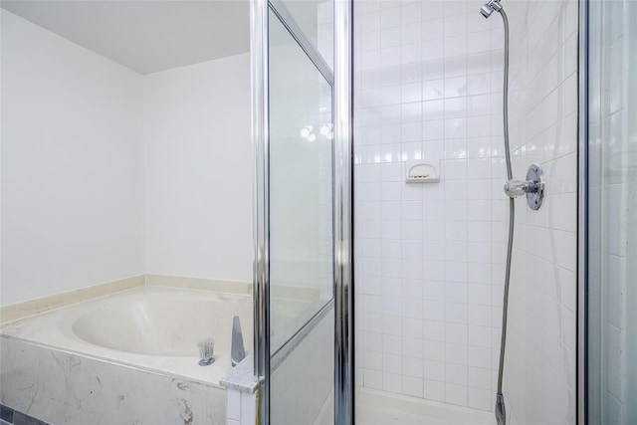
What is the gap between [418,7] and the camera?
1.42m

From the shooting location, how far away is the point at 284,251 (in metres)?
0.94

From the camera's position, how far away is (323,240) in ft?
2.84

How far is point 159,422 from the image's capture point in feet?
3.15

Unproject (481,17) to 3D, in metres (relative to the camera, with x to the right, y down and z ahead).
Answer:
(0.74, -0.89, 1.32)

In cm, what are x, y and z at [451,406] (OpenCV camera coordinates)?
(63, 92, 138)

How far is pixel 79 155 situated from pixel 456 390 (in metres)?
2.47

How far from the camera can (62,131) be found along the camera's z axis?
66.5 inches

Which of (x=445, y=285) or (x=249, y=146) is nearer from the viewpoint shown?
(x=445, y=285)

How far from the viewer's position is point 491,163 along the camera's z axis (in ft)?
4.31

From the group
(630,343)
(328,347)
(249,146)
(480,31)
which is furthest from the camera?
(249,146)

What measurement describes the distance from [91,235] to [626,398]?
2.40 metres

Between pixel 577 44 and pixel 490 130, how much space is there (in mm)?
687

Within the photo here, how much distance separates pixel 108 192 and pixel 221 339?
1.23m

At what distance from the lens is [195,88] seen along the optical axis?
6.70ft

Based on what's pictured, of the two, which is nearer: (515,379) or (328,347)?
(328,347)

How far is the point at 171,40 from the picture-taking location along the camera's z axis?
176 cm

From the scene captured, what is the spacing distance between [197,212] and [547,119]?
1953mm

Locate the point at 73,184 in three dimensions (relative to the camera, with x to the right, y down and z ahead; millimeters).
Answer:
(-1476, -168, 1745)

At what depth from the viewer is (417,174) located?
140cm

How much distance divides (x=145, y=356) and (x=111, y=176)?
4.62 feet

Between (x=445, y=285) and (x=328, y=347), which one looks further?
(x=445, y=285)

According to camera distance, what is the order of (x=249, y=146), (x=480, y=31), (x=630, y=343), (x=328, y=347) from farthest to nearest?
(x=249, y=146), (x=480, y=31), (x=328, y=347), (x=630, y=343)
